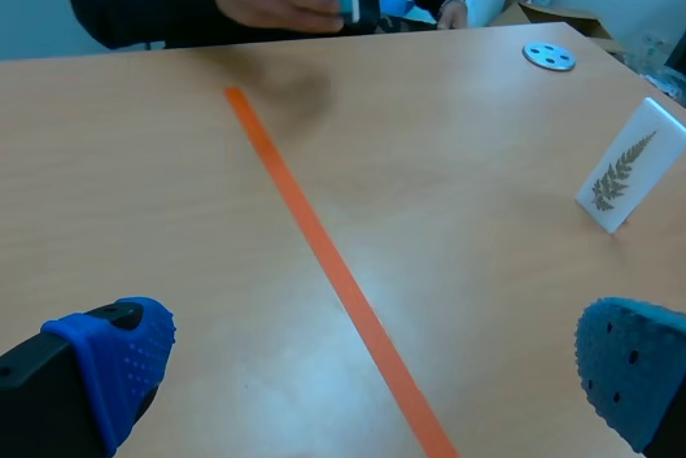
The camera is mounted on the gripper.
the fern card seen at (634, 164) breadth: 5.4 centimetres
